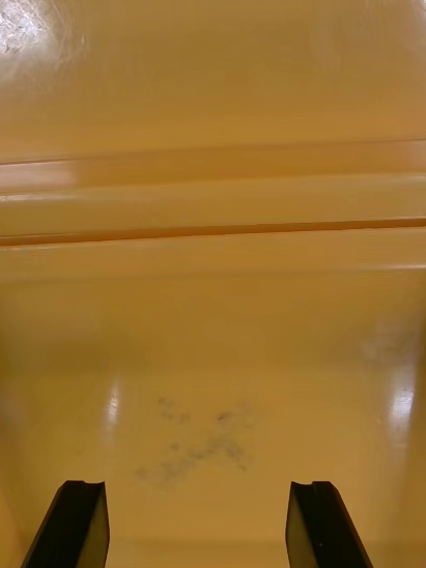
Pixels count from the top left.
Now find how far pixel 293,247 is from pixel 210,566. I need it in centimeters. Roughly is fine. 28 centimeters.
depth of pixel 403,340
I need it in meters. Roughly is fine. 0.22 meters.
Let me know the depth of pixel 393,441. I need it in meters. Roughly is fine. 0.25 meters.
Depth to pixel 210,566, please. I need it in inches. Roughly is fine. 12 inches.
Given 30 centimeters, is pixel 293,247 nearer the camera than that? Yes.
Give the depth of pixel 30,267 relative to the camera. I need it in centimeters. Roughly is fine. 15 centimeters.
